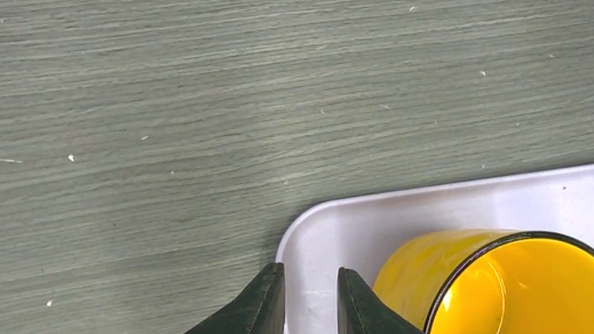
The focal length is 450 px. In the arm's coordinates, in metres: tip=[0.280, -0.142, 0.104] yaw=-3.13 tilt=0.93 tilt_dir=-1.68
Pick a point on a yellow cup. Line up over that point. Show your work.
Yellow cup: at (521, 292)
Where the gripper would land: (282, 263)
Gap right in the image ≈ 0.120 m
Gap up in the image ≈ -0.013 m
Image right, in the arm's axes = (cos(yaw), sin(yaw)) = (cos(-3.13), sin(-3.13)) = (-1.000, -0.012)
Image up, in the arm's axes = (-sin(yaw), cos(yaw)) = (0.012, -1.000)
Move = gap right * image right + gap up * image up = 0.120 * (-1.000, -0.012) + (-0.013) * (0.012, -1.000) = (-0.120, 0.012) m
Goal = tip + move = (0.280, -0.142) + (-0.120, 0.012) = (0.160, -0.130) m
Length of the move = sqrt((-0.120)^2 + 0.012^2) = 0.121 m
Lined up already (within 0.02 m)? 0.121 >= 0.02, so no
